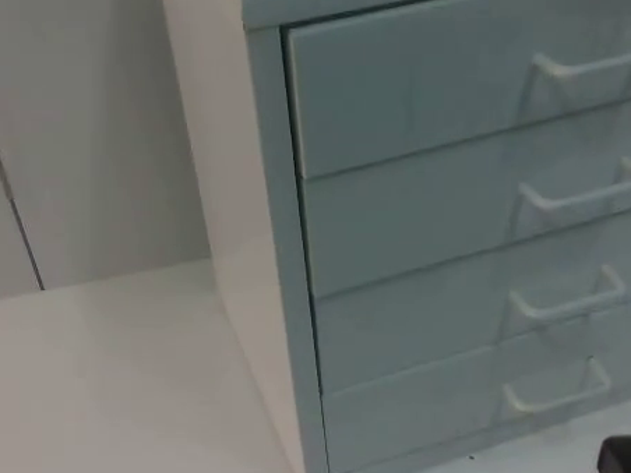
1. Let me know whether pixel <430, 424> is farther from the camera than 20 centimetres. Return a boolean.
True
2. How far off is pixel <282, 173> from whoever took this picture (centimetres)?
40.7 centimetres
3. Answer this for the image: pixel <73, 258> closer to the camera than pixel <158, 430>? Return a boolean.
False
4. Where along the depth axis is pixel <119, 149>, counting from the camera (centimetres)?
73.3 centimetres
